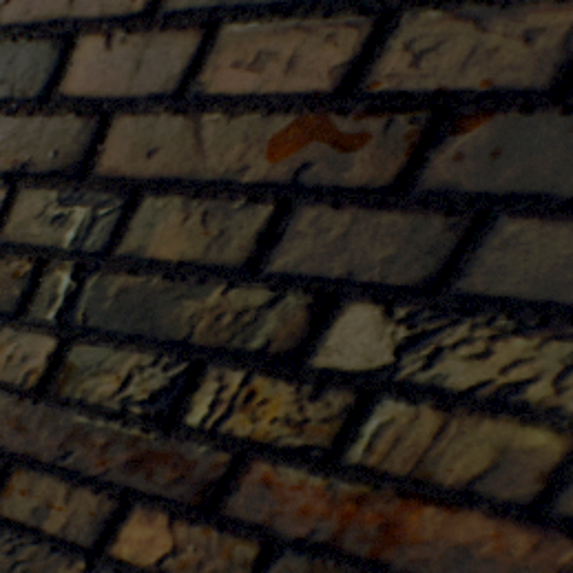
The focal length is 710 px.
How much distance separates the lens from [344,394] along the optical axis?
651mm

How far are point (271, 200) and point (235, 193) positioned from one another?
39 millimetres

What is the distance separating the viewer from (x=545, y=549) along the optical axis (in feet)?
1.93

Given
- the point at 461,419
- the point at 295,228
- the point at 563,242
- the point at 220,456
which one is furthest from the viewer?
the point at 220,456

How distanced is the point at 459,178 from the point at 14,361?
54 cm

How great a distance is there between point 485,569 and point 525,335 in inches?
7.9

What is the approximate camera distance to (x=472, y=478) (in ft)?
2.00

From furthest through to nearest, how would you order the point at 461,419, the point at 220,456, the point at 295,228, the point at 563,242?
1. the point at 220,456
2. the point at 295,228
3. the point at 461,419
4. the point at 563,242

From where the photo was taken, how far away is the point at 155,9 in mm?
702

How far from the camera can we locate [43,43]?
2.51 ft

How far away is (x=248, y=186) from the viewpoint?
26.6 inches

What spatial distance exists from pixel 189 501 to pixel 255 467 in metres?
0.09

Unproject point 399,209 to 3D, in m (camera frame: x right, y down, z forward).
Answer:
(0.10, -0.07, 0.62)

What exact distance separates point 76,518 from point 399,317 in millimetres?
443

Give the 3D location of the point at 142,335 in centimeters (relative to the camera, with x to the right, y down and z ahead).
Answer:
(-15, 5, 74)

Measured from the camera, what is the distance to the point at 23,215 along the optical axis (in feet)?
2.61

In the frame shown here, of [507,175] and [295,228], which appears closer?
[507,175]

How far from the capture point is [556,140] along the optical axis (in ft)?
1.86

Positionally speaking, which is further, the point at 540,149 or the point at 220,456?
the point at 220,456

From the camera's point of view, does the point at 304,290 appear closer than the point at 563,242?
No

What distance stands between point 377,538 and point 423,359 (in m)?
0.17

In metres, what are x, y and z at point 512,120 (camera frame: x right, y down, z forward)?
(0.18, -0.13, 0.58)

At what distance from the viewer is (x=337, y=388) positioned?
25.7 inches
